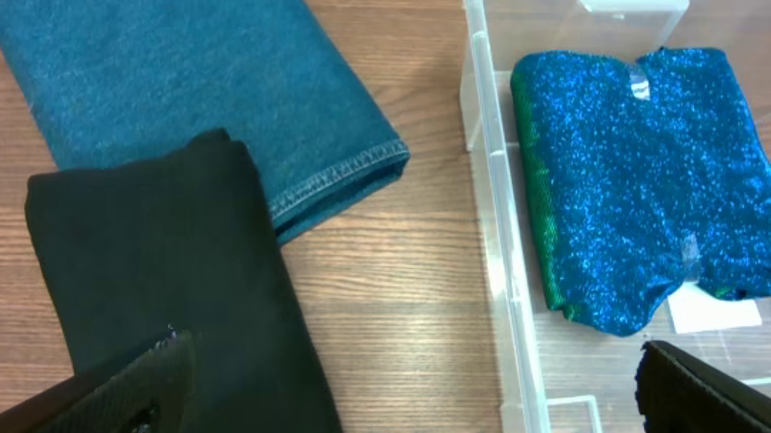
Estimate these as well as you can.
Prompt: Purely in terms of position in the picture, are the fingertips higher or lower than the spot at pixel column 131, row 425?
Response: Higher.

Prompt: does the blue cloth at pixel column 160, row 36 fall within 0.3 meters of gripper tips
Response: No.

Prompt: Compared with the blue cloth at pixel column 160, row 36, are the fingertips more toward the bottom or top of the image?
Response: Bottom.

